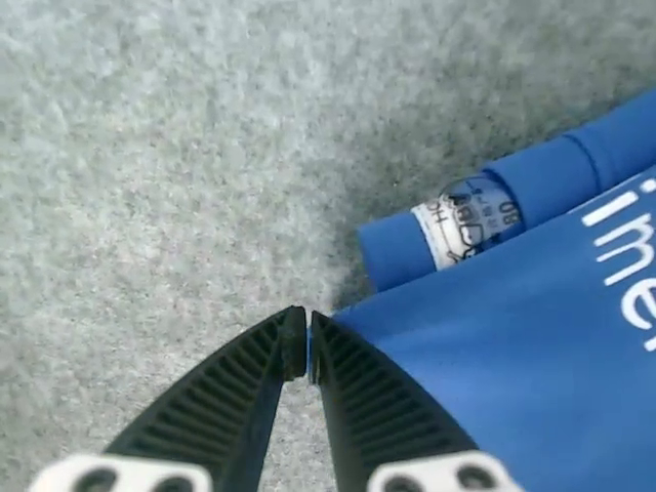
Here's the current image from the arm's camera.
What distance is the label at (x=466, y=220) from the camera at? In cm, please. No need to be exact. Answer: 12 cm
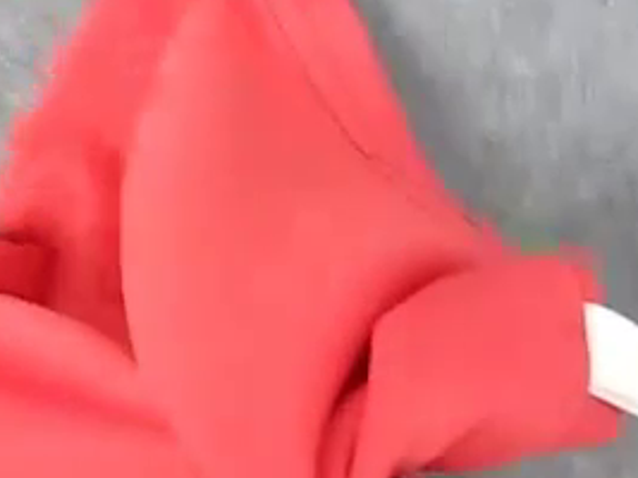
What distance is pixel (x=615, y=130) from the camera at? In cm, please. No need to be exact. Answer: 32 cm
